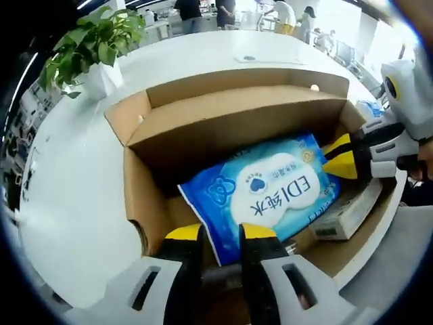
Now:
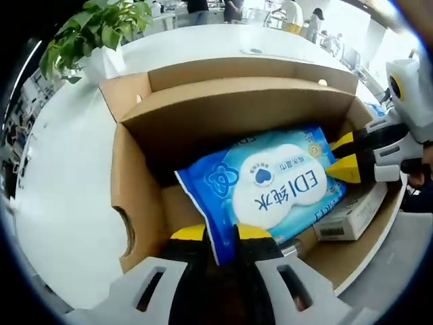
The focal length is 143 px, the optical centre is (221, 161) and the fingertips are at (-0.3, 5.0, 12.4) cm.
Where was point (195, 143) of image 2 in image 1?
[194, 157]
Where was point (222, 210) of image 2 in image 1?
[222, 217]
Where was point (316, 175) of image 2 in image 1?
[309, 180]
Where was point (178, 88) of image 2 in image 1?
[177, 105]
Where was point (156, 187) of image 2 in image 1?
[162, 198]
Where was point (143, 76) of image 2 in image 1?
[143, 95]
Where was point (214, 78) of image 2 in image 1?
[210, 92]
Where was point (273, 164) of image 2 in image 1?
[267, 173]
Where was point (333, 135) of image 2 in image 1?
[326, 138]
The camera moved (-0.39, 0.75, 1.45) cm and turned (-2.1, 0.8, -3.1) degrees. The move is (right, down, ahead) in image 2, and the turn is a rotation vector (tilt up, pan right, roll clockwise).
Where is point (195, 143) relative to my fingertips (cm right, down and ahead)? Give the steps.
Same point in image 1: (194, 157)
Lens distortion: small
With the camera's turn undone = (194, 157) rotated by (2.1, -0.8, 3.1) degrees = (192, 150)
Disparity in y = 150 - 143 = 7 px, too small to triangulate
Estimated depth: about 13.0 cm
Right of the camera = (x - centre x) * depth / focal length = (195 - 221) * 13.0 / 143 = -2.4 cm
Down from the camera = (y - centre y) * depth / focal length = (143 - 161) * 13.0 / 143 = -1.6 cm
From the fingertips = (right, down, depth) - fingertips = (-2.4, -1.6, 13.0) - (-0.3, 5.0, 12.4) = (-2.1, -6.6, 0.6) cm
Is that point where the fingertips would close? no
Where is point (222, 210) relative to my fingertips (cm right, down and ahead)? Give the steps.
Same point in image 1: (222, 217)
Lens distortion: small
With the camera's turn undone = (222, 217) rotated by (2.1, -0.8, 3.1) degrees = (217, 211)
Disparity in x = 217 - 222 = -5 px, too small to triangulate
Estimated depth: about 11.9 cm
Right of the camera: about 0.1 cm
Down from the camera: about 4.3 cm
From the fingertips = (right, down, depth) - fingertips = (0.1, 4.3, 11.9) - (-0.3, 5.0, 12.4) = (0.4, -0.7, -0.5) cm
Is that point where the fingertips would close? yes
